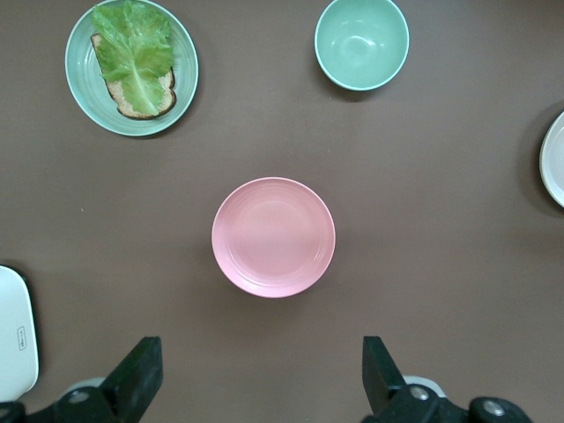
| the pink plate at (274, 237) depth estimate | 22 in |
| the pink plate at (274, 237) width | 8 in |
